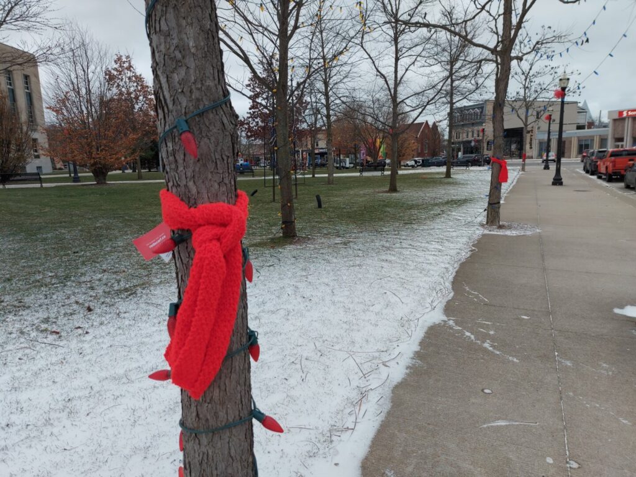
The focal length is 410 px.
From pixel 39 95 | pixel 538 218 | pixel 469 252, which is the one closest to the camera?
pixel 469 252

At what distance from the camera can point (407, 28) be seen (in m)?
11.2

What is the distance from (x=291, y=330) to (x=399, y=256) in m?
3.03

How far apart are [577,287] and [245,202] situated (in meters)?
4.95

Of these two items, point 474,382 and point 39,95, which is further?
point 39,95

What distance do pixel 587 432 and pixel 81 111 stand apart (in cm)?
2948

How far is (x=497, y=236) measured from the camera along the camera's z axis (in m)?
7.99

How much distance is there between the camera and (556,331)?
3824mm

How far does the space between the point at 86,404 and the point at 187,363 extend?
197 centimetres

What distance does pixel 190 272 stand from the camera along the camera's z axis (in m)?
1.37

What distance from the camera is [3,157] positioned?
2595 centimetres

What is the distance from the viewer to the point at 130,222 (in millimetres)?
10789

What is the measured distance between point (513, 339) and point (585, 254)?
12.6 ft

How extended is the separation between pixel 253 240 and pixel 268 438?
5.81 metres

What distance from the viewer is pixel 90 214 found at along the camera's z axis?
12414mm

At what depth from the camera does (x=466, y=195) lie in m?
15.4

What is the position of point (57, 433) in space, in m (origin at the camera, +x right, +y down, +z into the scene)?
(-1.58, 1.18, 2.50)

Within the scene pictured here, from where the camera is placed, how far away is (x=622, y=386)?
2.91 m

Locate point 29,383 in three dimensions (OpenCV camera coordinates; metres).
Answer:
(-2.13, 1.07, 3.03)

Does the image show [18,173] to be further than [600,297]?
Yes

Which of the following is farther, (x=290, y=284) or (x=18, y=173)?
(x=18, y=173)

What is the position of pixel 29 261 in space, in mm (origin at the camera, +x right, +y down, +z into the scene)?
(-4635, 374, 6609)

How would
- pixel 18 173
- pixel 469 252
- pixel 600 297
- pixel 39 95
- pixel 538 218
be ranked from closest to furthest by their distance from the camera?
pixel 600 297 → pixel 469 252 → pixel 538 218 → pixel 18 173 → pixel 39 95
